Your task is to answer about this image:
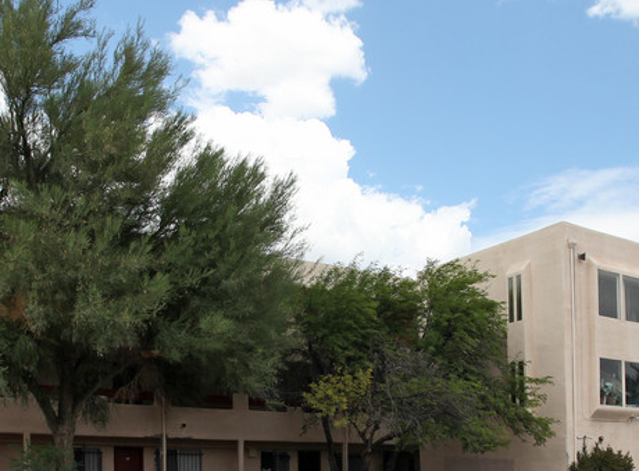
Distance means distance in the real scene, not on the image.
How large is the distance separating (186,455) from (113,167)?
45.3ft

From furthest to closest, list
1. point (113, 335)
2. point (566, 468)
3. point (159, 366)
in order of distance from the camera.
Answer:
1. point (566, 468)
2. point (159, 366)
3. point (113, 335)

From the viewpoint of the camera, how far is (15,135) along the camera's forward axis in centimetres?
2182

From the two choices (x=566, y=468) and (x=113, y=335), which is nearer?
(x=113, y=335)

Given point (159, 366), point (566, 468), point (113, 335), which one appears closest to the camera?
point (113, 335)

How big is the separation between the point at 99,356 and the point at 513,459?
15216mm

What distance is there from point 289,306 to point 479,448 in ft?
23.6

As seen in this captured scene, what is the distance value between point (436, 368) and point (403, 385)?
1401 mm

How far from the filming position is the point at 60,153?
69.8 ft

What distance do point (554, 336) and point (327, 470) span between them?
1004cm

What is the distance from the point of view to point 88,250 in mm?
19488

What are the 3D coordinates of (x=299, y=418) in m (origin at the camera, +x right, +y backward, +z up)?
(-0.69, -32.01, -6.26)

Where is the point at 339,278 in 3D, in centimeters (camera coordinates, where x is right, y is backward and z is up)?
(61, -2859, -132)

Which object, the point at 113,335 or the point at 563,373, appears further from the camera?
the point at 563,373

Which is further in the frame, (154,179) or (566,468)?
(566,468)

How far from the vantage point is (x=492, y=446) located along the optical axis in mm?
26392

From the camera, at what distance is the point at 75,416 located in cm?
2307

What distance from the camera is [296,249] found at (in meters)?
23.8

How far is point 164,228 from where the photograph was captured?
2214 centimetres

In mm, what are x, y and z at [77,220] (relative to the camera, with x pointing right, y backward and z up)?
(-5085, -20089, 301)

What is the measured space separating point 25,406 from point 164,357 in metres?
6.88

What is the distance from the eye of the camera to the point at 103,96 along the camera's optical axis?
2216 cm

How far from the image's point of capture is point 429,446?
1308 inches
